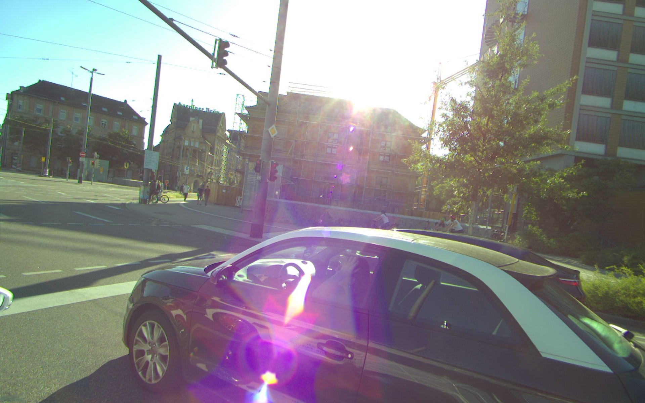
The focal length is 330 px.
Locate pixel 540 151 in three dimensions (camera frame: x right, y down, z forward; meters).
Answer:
(6.20, -1.62, 9.52)

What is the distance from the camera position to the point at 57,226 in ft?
32.9

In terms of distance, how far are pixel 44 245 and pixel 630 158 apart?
36.3 metres

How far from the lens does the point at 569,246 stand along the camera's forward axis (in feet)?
71.7

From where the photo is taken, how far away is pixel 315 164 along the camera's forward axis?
123 feet

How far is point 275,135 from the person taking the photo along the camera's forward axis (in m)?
13.9

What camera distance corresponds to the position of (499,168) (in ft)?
33.0

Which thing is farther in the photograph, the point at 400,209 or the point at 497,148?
the point at 400,209

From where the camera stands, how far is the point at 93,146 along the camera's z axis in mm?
73270

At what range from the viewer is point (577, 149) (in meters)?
7.79

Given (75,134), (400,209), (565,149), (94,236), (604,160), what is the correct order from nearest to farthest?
(565,149) → (94,236) → (604,160) → (400,209) → (75,134)

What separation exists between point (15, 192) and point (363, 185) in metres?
29.5

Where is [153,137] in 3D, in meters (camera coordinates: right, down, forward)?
(-12.41, -5.07, 24.05)

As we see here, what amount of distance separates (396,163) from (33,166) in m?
78.1

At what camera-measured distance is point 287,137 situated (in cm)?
3819

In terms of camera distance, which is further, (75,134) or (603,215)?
(75,134)

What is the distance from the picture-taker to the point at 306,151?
3740cm

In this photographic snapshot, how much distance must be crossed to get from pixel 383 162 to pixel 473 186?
29415 mm

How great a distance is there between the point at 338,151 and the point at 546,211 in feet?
67.4

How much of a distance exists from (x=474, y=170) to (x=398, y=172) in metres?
28.4

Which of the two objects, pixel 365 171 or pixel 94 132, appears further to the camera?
pixel 94 132

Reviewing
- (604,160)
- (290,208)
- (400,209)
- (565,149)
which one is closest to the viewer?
(565,149)

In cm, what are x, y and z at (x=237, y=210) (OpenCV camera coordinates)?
(-748, 2, 2846)
